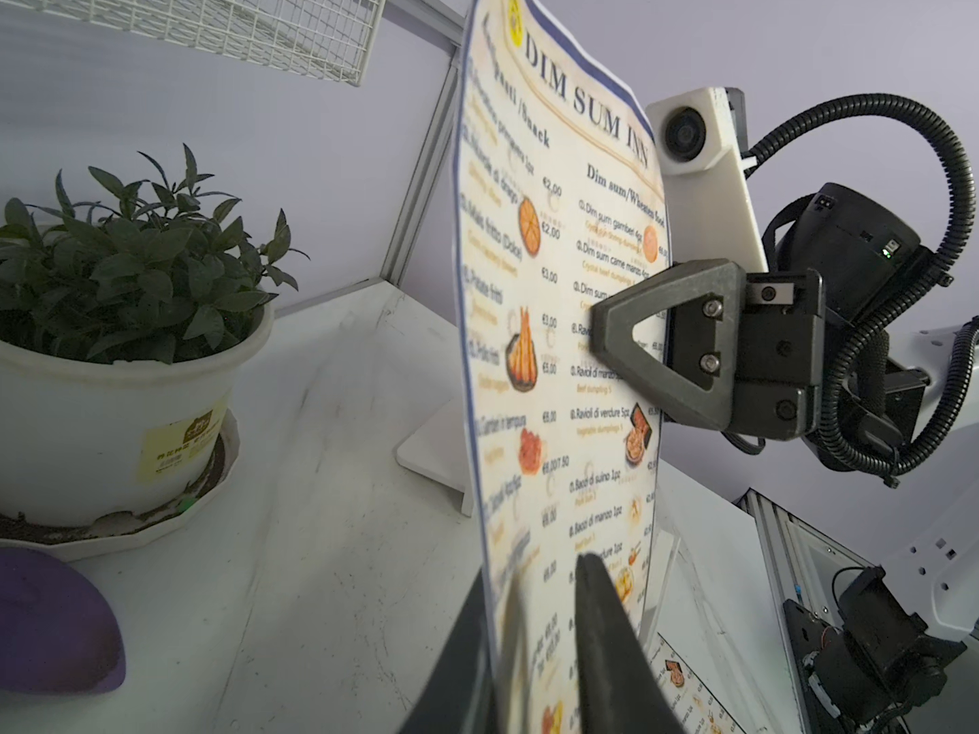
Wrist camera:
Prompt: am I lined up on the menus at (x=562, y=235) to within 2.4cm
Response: No

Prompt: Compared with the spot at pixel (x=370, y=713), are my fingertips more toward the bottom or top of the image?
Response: Top

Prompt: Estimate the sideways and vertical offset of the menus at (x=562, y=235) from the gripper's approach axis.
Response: Right 0.4cm, up 4.6cm

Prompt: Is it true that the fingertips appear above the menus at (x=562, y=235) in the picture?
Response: No

